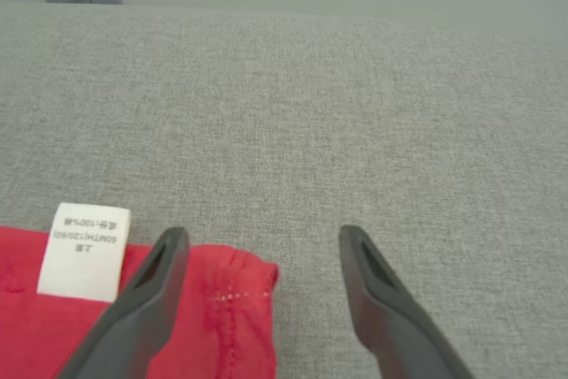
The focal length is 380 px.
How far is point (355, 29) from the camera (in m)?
0.25
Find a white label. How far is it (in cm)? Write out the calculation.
Pixel: (86, 251)
Opposite edges: (75, 297), (92, 205)
Size in the image = √((92 − 75)² + (297 − 205)²) = 94 px
Real size ≈ 3.2 cm
Depth = focal length × real size ÷ size in the image = 380 × 3.2 ÷ 94 = 12.9 cm
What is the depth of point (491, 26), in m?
0.54
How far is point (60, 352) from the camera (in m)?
0.12
